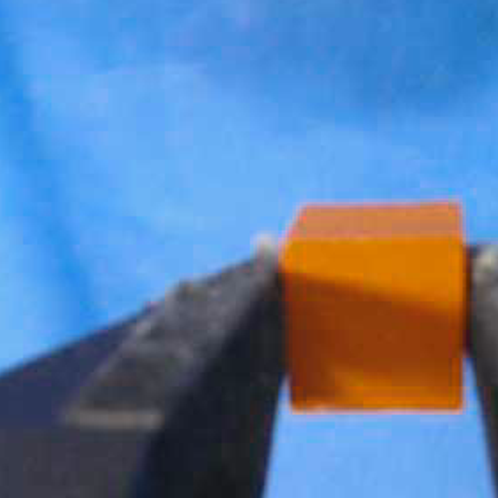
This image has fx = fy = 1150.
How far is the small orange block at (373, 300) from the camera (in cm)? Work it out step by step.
Real size ≈ 2.9 cm
Edges: (373, 204), (373, 410)
Size in pixels = 410 - 204 = 206 px
Distance from the camera = focal length × real size / size in pixels = 1150 × 2.9 / 206 = 16.2 cm
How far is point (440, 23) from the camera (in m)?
0.22
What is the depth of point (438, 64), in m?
0.23
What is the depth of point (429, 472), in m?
0.24
